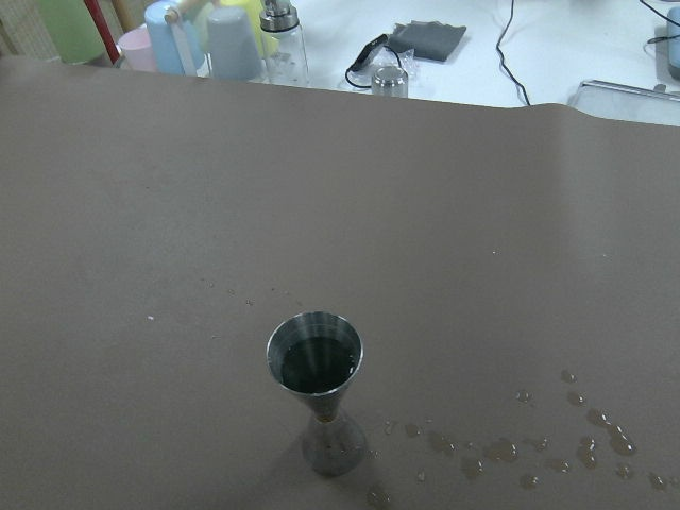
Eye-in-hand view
Guess how far the spot at x=513, y=32 is from the lens. Answer in mm. 925 millimeters
Depth of the spot at x=343, y=244 from the viewer? Answer in mm. 446 millimeters
Between the spot at x=302, y=116 and the spot at x=185, y=383, how far is it? Answer in mm. 356 millimeters
Please tell me the depth of the spot at x=185, y=383 as seen from the camera. Answer in mm. 364 millimeters
For this image, determine the depth of the spot at x=302, y=116. Answer in mm. 595 millimeters
Say the depth of the spot at x=338, y=372. Answer in mm. 267 millimeters
